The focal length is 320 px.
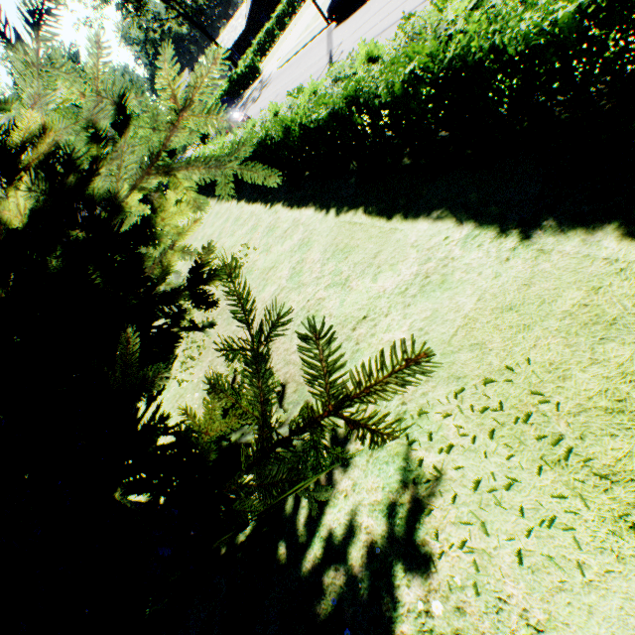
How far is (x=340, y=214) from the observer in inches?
275

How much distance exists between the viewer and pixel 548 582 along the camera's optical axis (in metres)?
2.22

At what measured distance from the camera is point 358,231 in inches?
242

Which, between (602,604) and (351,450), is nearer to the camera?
(602,604)

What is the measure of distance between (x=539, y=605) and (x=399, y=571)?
1087mm

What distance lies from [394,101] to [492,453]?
4.91m

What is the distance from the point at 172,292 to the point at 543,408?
3.78 metres

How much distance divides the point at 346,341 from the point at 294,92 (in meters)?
6.37

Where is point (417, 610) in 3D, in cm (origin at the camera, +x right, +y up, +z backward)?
(83, -244, -264)

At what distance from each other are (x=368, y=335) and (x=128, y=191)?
3.36 metres

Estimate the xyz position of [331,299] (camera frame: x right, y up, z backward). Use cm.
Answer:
(26, 33, -566)

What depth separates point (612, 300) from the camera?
277cm

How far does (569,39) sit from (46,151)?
4.50m

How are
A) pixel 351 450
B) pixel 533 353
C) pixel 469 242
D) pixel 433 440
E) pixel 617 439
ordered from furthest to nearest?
pixel 469 242, pixel 351 450, pixel 433 440, pixel 533 353, pixel 617 439

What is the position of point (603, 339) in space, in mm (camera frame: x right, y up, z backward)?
(2411, -188, -2674)

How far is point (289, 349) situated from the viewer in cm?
581

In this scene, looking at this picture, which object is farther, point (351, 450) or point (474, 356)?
point (351, 450)

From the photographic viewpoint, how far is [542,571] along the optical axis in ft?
7.43

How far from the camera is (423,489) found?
3072mm

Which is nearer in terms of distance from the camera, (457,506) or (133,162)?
(457,506)

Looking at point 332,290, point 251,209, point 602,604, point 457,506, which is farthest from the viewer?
point 251,209

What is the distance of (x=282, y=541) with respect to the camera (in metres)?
3.89

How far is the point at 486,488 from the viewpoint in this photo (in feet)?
8.95
